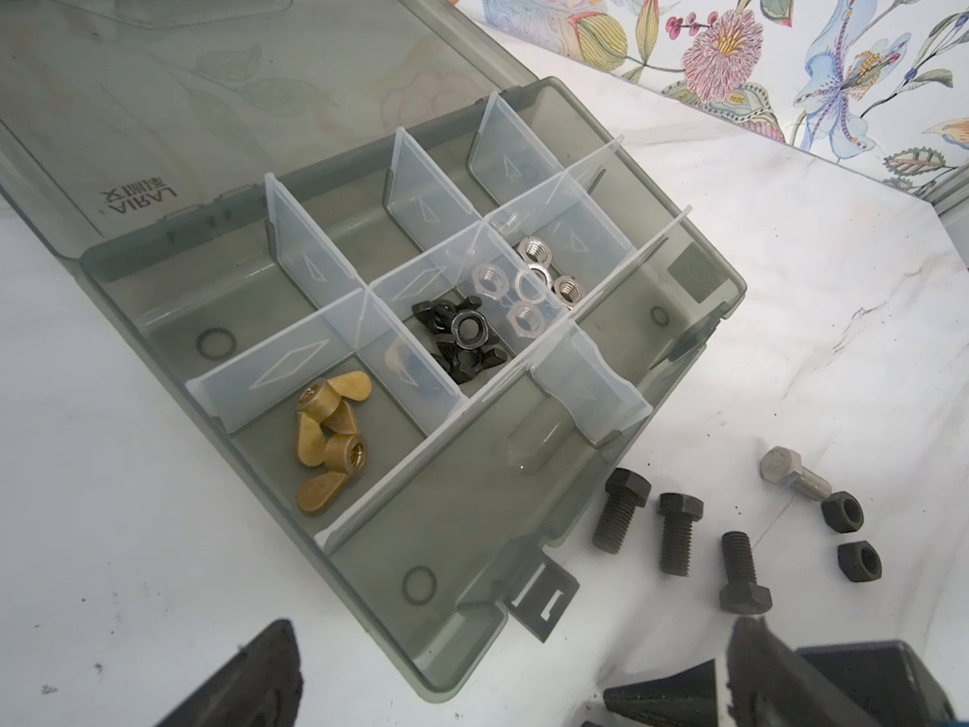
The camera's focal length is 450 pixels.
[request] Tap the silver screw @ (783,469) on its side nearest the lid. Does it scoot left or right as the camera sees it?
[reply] right
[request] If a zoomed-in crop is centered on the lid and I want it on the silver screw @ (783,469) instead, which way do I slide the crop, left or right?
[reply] right
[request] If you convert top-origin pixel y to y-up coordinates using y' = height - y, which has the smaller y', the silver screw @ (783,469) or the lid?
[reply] the silver screw
